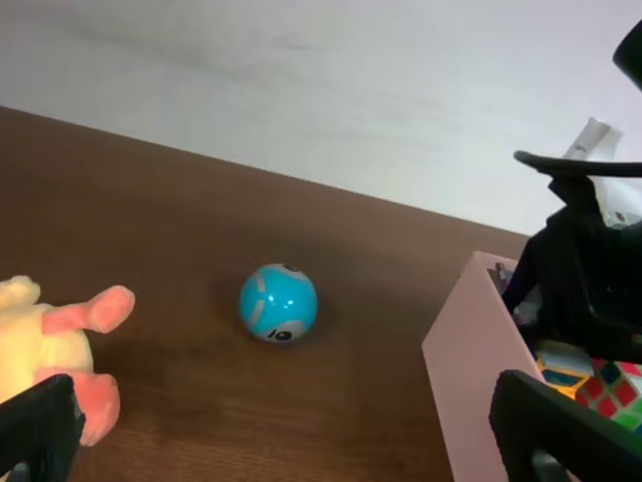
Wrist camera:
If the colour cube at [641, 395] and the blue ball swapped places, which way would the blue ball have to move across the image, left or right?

right

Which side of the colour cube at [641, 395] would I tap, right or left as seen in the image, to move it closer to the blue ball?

right

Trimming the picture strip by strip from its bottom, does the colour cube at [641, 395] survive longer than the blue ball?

no

